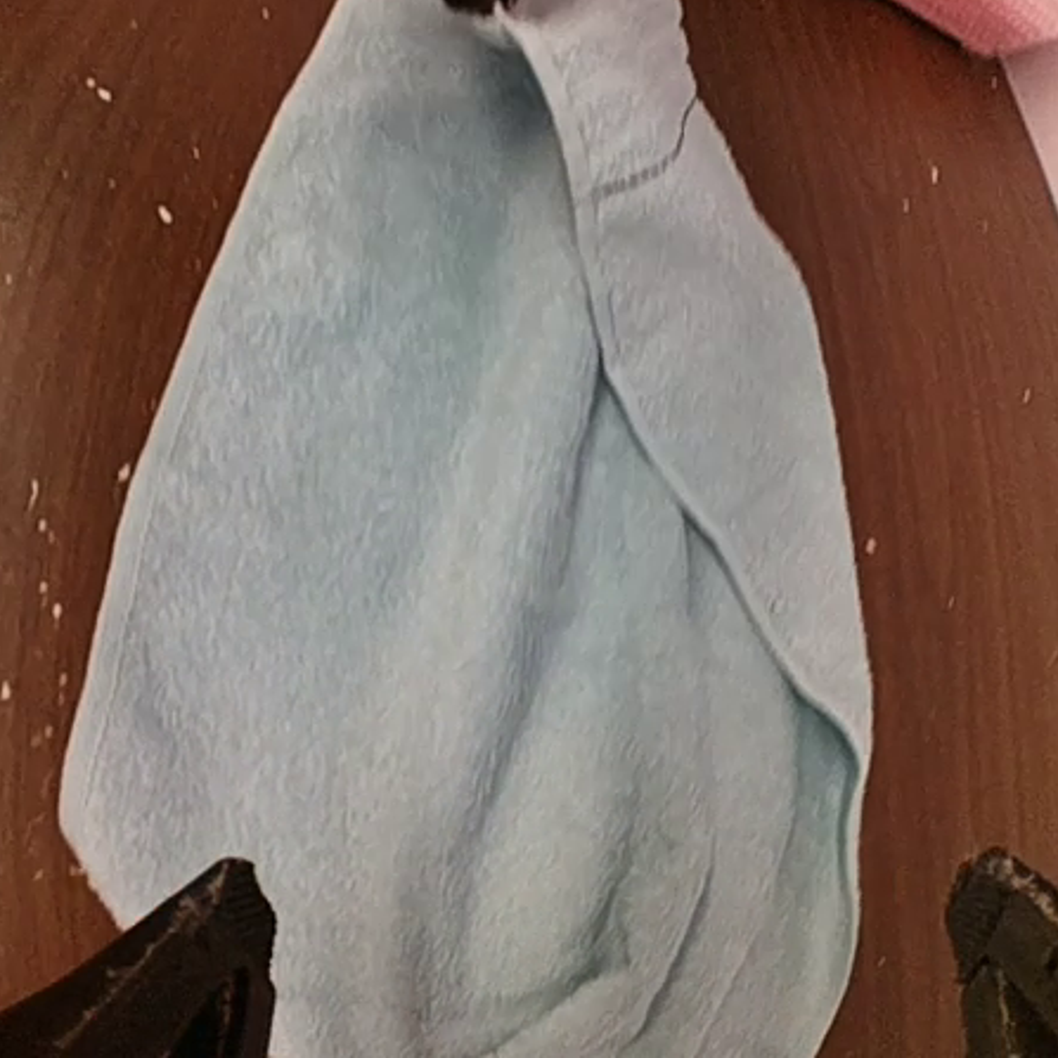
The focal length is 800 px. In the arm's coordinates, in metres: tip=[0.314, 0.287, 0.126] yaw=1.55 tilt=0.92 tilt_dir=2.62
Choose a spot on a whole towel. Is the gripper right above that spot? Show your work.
Whole towel: pixel (481, 630)
Spot straight below the gripper: (384, 845)
Error right in the image ≈ 0.024 m
Error up in the image ≈ 0.056 m
Image right, in the arm's axes = (cos(yaw), sin(yaw)) = (cos(1.55), sin(1.55)) = (0.021, 1.000)
Image up, in the arm's axes = (-sin(yaw), cos(yaw)) = (-1.000, 0.021)
Move = error right * image right + error up * image up = 0.024 * (0.021, 1.000) + 0.056 * (-1.000, 0.021) = (-0.055, 0.025) m
Goal = tip + move = (0.314, 0.287) + (-0.055, 0.025) = (0.259, 0.312) m
Distance to move = sqrt((-0.055)^2 + 0.025^2) = 0.060 m
Lined up (within 0.02 m)? 0.060 >= 0.02, so no
